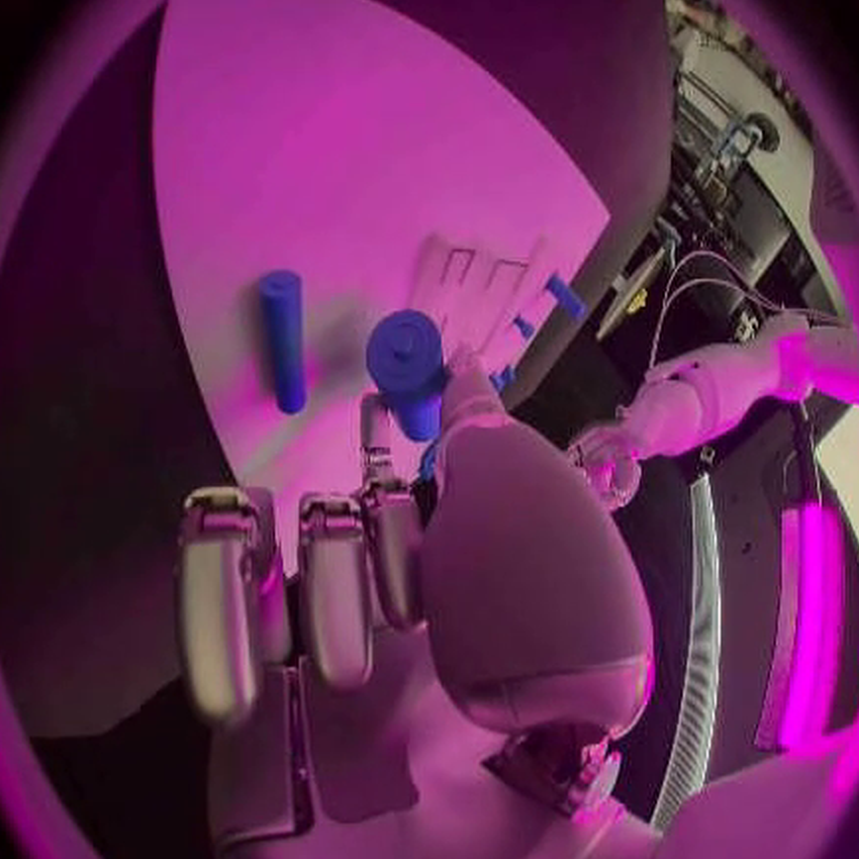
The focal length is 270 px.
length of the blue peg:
0.048 m.
